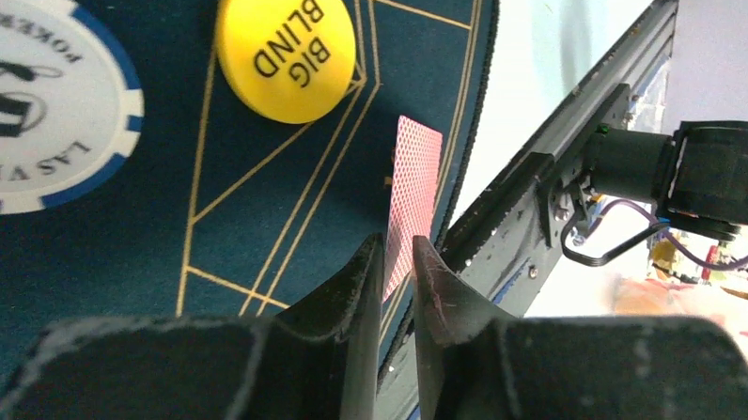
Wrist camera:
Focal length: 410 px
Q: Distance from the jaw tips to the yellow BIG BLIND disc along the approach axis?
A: approximately 3.9cm
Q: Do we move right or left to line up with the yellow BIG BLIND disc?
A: left
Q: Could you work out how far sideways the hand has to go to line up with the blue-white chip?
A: 5.8cm to the left
